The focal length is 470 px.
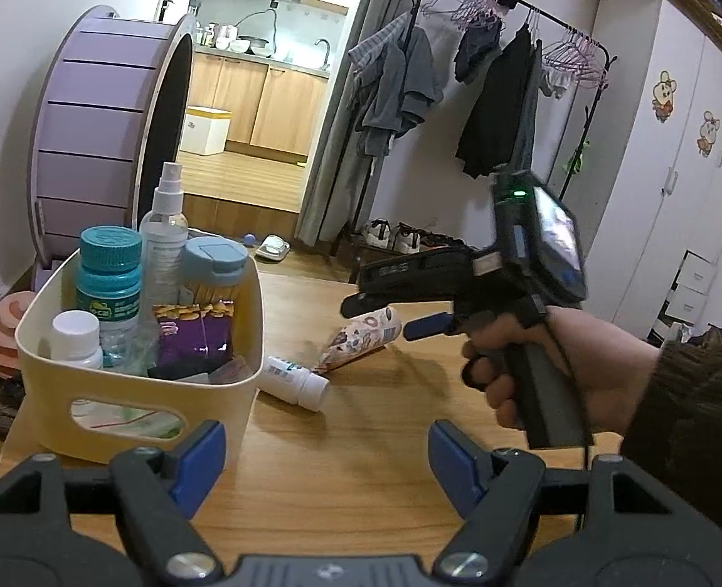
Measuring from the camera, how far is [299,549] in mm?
214

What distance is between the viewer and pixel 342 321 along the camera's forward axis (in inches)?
18.55

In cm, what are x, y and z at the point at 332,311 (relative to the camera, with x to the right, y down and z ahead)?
(-2.9, 1.8, 48.7)

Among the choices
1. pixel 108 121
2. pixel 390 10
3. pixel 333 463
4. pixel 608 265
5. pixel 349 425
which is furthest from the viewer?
pixel 608 265

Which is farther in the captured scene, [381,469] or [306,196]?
[306,196]

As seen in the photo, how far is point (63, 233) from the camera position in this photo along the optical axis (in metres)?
0.976

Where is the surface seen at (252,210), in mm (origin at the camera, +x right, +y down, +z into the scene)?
(-510, -396, 2159)

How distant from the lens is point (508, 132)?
1.742 metres

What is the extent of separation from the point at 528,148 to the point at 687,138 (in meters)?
1.005

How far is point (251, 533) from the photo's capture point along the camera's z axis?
21.4 centimetres

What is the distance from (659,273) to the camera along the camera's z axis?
2197 millimetres

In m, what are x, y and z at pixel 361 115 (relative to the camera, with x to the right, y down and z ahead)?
(0.007, -0.727, 1.824)

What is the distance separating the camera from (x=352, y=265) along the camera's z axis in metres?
2.100

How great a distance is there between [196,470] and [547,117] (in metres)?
2.539

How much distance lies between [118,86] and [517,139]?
4.861 feet

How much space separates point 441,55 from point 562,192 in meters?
0.912

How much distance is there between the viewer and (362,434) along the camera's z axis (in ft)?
1.041

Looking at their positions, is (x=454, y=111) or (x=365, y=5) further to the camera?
(x=454, y=111)

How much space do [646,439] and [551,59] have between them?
2.174 meters

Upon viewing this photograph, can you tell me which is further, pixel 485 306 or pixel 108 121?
pixel 108 121

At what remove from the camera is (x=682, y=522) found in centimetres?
6.0

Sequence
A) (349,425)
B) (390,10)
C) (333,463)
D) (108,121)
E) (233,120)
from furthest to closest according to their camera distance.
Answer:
(233,120) > (390,10) > (108,121) > (349,425) > (333,463)

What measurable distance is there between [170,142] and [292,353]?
147.7cm
